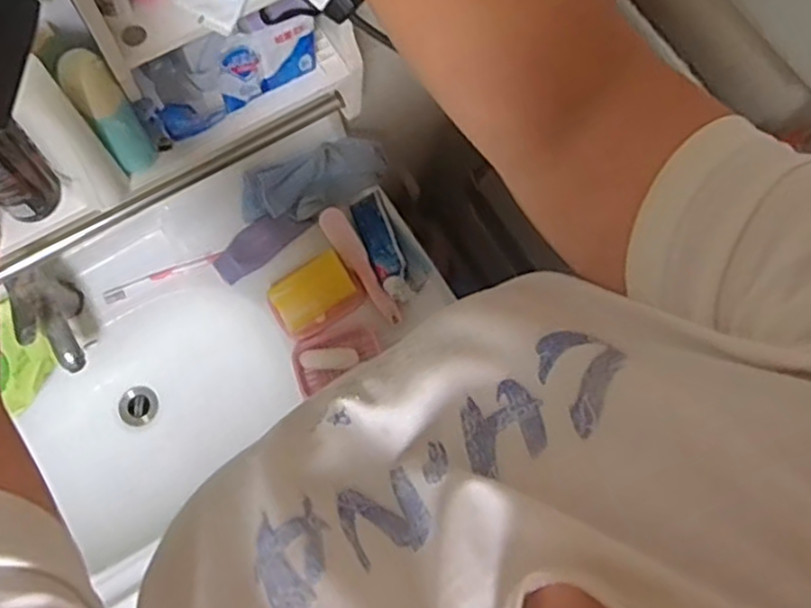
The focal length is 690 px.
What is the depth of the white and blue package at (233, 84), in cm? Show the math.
Edge pixels: (141, 114), (316, 29)
Real span ≈ 19.7 cm
Span in the image = √((316 − 141)² + (114 − 29)²) = 195 px
Distance = focal length × real span / span in the image = 690 × 19.7 / 195 = 69.7 cm
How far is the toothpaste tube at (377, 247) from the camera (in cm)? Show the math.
Edge pixels: (360, 197), (408, 301)
Real span ≈ 16.3 cm
Span in the image = √((408 − 360)² + (301 − 197)²) = 115 px
Distance = focal length × real span / span in the image = 690 × 16.3 / 115 = 97.8 cm
